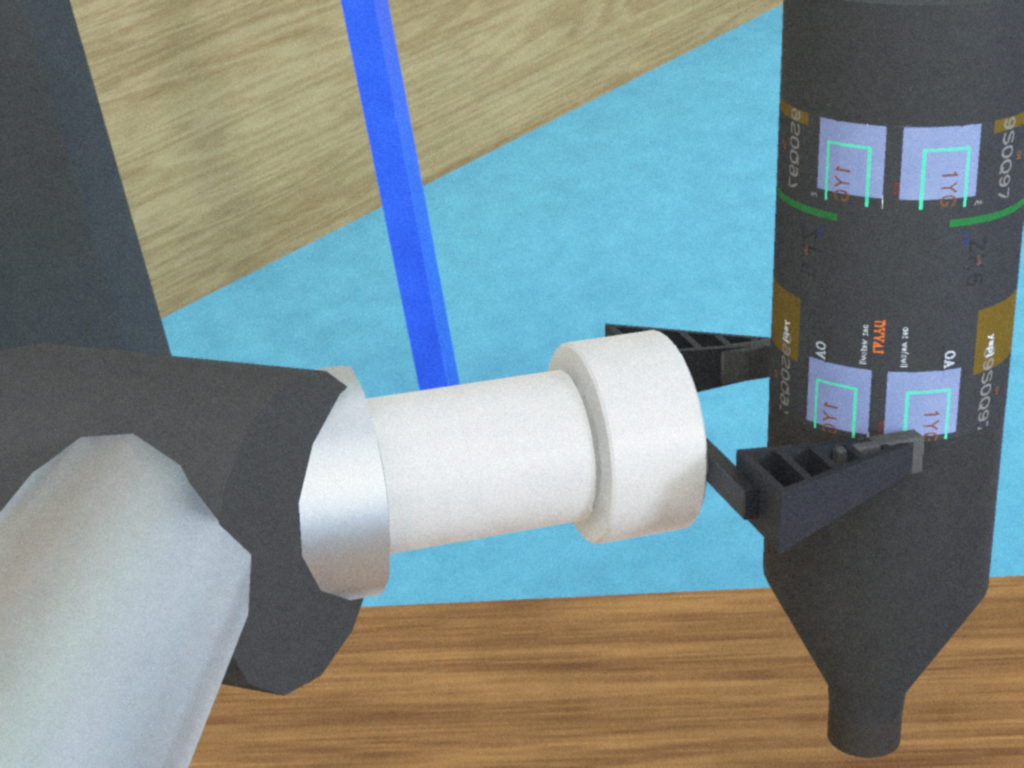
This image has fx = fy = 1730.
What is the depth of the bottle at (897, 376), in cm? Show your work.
Actual span ≈ 8.6 cm
Edge pixels: (769, 372), (1007, 381)
Span in the image = √((1007 − 769)² + (381 − 372)²) = 238 px
Depth = focal length × actual span / span in the image = 1730 × 8.6 / 238 = 62.5 cm
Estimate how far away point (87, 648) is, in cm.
41.1
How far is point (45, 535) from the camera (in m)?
0.461
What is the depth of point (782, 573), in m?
0.667
